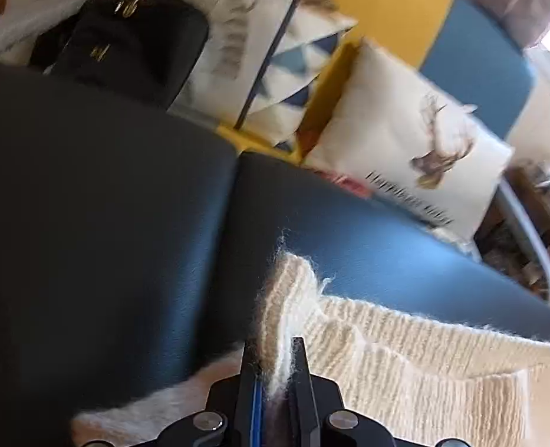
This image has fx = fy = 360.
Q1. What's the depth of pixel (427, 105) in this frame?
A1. 74.1 cm

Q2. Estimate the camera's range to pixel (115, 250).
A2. 21.7 cm

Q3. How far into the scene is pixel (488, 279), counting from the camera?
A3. 43.5 cm

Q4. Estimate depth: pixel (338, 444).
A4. 7.2 cm

